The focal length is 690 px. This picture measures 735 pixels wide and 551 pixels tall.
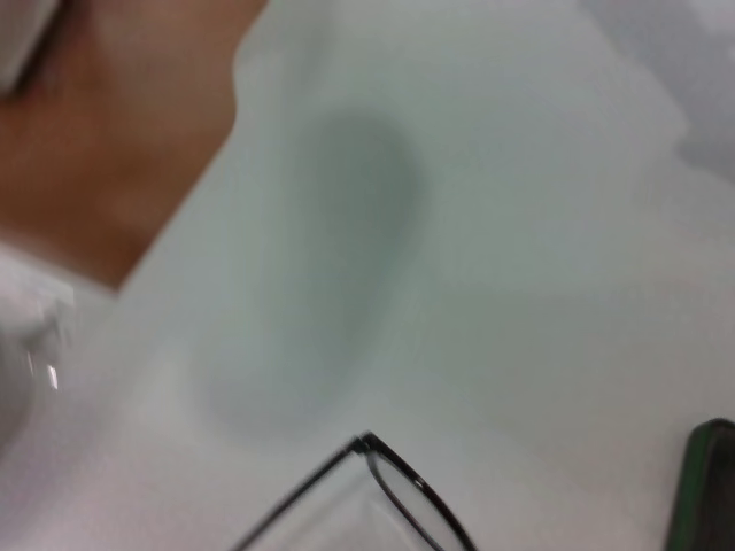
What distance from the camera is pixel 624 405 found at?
0.970ft

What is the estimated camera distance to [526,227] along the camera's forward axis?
0.32 m

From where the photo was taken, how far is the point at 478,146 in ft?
1.08

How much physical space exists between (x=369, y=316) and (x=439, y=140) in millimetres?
93

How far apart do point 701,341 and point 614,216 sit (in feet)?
0.22

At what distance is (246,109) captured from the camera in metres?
0.31

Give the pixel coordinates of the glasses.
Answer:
(384, 471)

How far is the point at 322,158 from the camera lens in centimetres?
31.3

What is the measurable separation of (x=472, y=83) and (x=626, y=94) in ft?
0.27

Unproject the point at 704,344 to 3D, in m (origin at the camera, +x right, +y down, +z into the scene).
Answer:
(0.145, 0.030, 0.309)

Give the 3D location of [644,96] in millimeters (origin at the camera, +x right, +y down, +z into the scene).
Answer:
(137, -92, 356)

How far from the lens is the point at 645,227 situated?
32.7 centimetres

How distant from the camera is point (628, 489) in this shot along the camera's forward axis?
0.28 m

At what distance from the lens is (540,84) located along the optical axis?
34.8 centimetres
